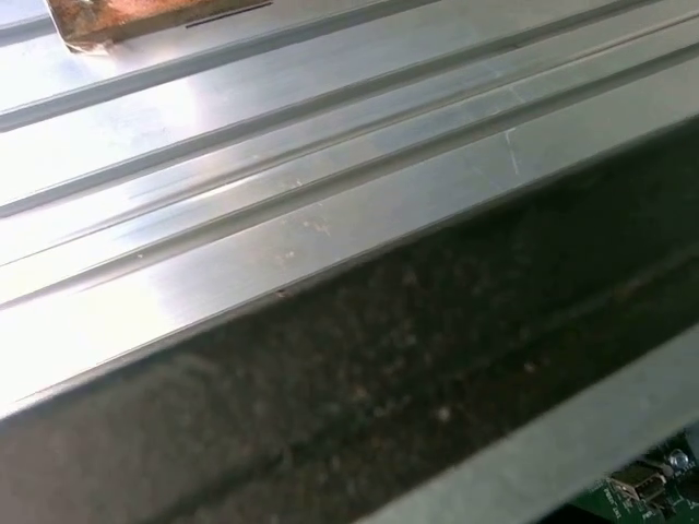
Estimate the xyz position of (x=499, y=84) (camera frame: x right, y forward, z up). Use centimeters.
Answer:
(8.0, 22.9, 9.8)

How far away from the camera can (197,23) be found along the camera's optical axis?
0.674 ft

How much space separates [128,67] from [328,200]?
11.1 centimetres

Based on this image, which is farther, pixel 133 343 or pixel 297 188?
pixel 297 188

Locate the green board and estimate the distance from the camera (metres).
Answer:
(646, 492), 0.167 metres

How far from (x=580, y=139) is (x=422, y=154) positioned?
0.091 m

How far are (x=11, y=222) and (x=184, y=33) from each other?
0.116 meters

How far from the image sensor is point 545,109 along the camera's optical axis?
233 millimetres

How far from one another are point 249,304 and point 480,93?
160 millimetres

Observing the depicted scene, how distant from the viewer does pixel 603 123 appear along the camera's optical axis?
0.775 ft

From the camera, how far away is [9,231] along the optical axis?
18.3cm

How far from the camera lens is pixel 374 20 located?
0.221 meters

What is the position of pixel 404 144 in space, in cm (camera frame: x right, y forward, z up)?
(2.7, 21.6, 6.2)

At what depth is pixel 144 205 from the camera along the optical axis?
19.3 centimetres

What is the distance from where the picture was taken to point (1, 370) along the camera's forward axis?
0.175m

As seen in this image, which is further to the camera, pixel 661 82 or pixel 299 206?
pixel 661 82

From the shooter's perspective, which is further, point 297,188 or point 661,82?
point 661,82

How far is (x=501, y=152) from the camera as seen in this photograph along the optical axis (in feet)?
0.736
